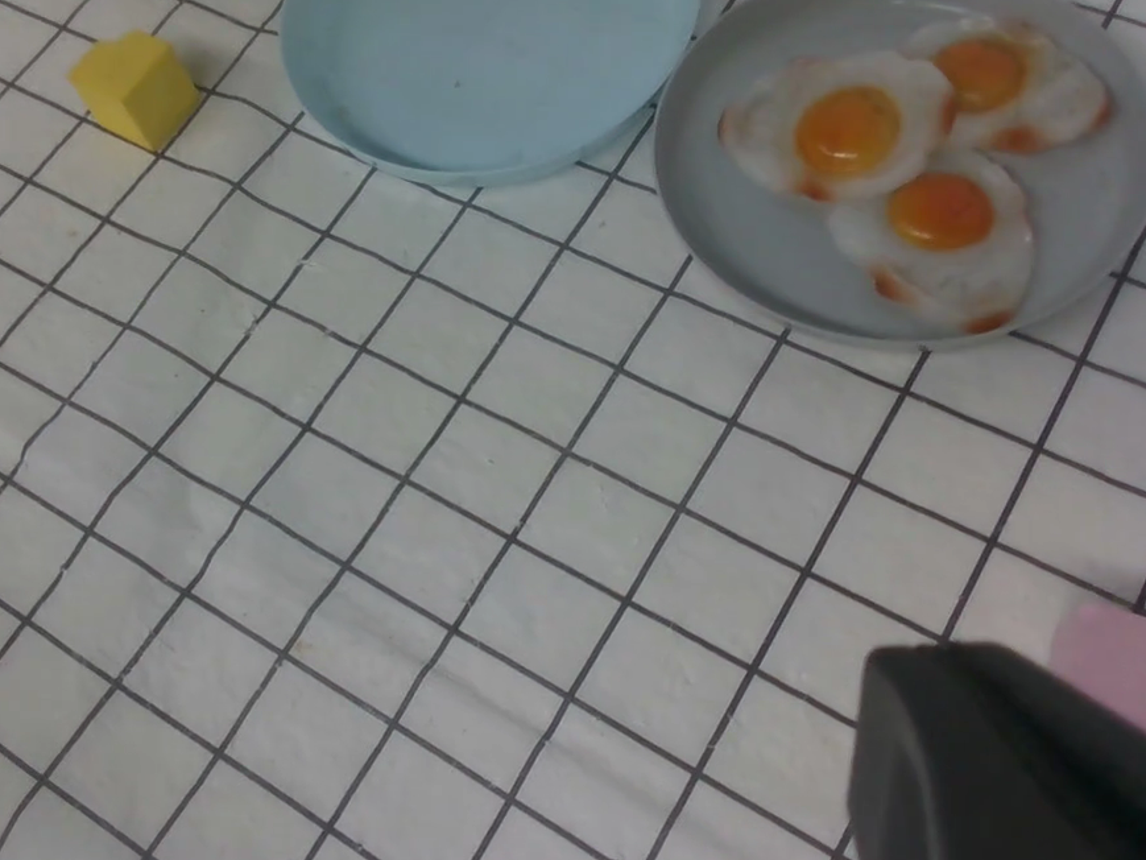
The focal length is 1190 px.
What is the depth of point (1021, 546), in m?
0.405
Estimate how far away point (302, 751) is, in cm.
41.7
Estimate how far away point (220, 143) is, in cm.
54.7
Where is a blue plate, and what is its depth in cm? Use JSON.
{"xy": [474, 58], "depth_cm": 53.7}
